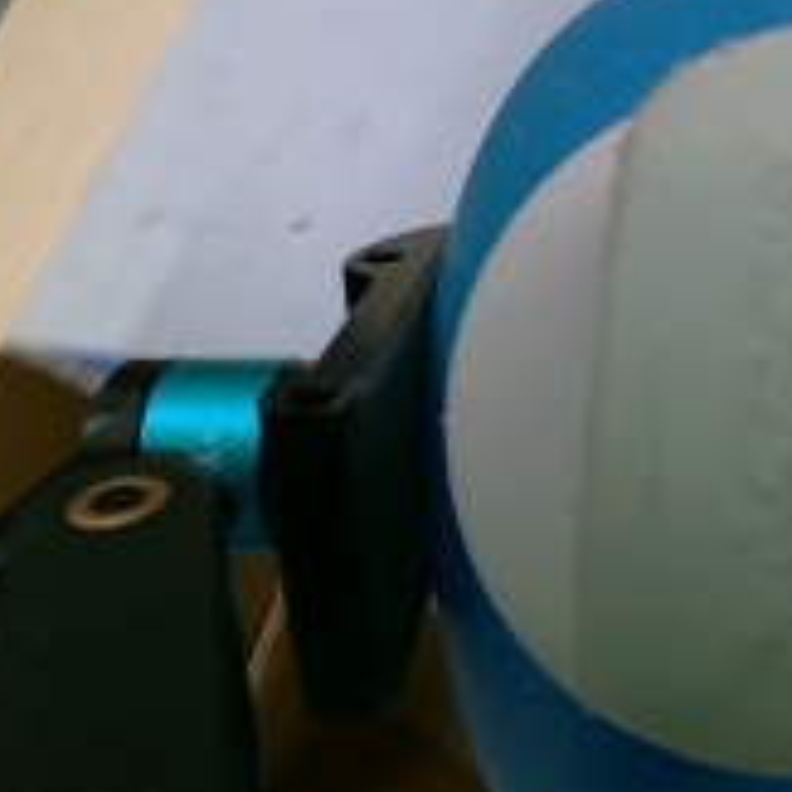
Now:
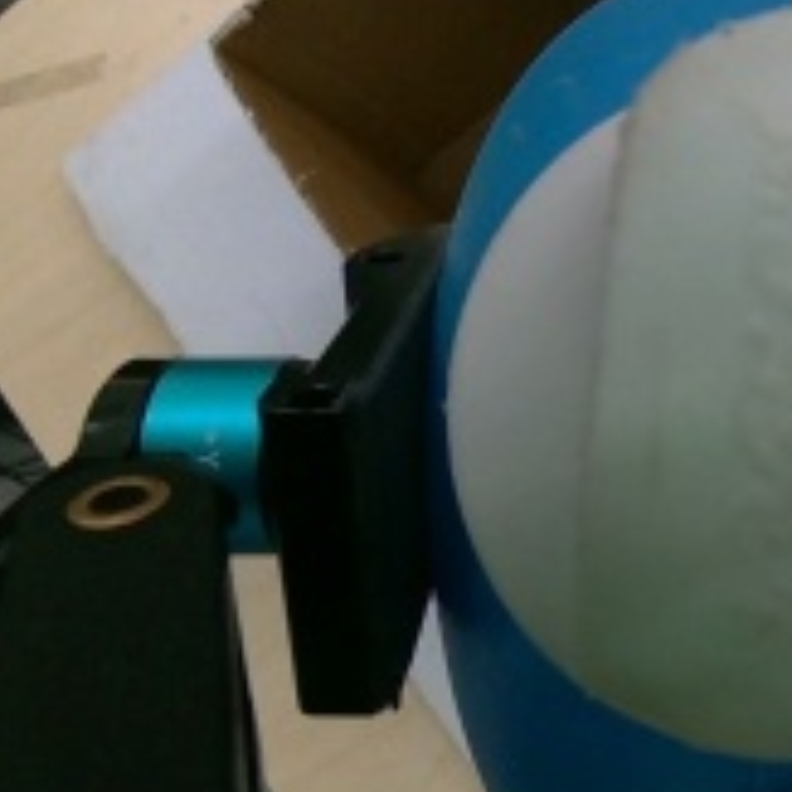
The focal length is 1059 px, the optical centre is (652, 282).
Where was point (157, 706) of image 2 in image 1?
on the gripper
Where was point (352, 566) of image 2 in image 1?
on the gripper
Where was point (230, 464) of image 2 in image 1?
on the gripper
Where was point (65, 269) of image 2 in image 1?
out of view
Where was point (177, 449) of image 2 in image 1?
on the gripper
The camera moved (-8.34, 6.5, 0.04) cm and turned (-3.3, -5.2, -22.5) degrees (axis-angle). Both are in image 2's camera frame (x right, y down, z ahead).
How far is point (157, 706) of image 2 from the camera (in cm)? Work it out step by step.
Same point in image 1: it moves with the camera, so can't triangulate
Estimated depth ≈ 5.4 cm
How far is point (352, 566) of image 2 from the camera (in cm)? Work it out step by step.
Same point in image 1: it moves with the camera, so can't triangulate
Estimated depth ≈ 7.8 cm
